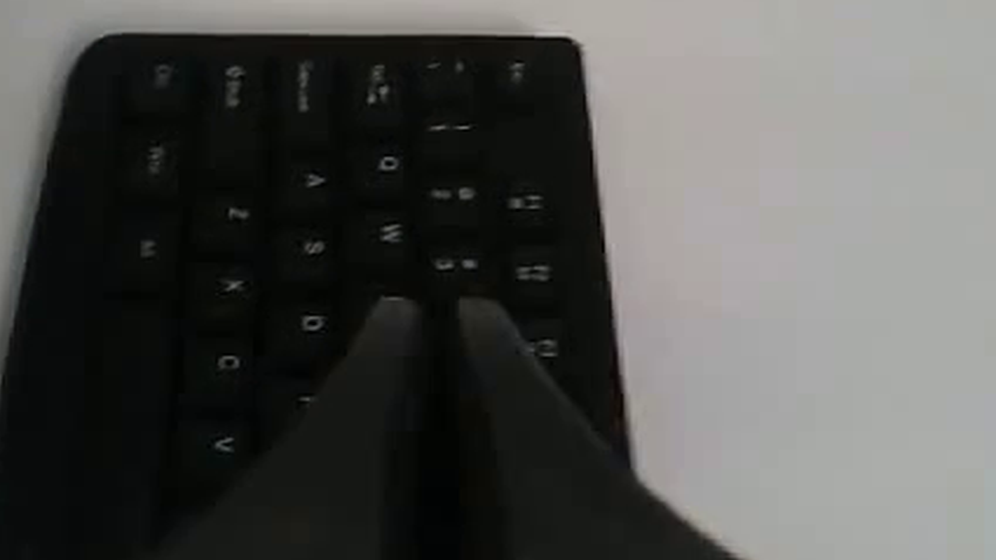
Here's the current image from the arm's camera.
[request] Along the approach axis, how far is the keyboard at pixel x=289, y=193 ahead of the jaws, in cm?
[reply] Approx. 16.3 cm.
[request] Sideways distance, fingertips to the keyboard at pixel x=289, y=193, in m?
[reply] I'd say 0.032 m to the left.
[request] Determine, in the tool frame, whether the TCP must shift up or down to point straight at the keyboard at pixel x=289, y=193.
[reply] Shift down.
